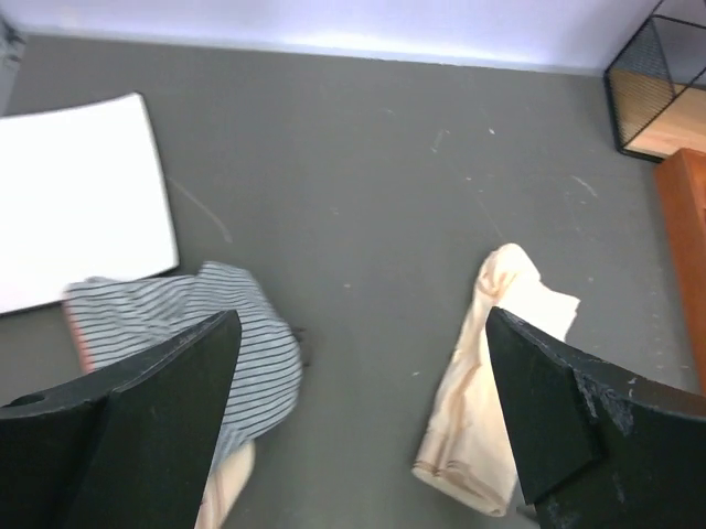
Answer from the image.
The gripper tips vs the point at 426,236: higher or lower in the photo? The gripper tips are lower in the photo.
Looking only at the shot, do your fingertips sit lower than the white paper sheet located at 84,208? Yes.
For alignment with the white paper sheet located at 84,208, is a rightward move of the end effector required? No
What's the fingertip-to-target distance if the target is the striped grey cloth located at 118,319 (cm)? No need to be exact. 28 centimetres away.
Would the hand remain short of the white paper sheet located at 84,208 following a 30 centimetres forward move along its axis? No
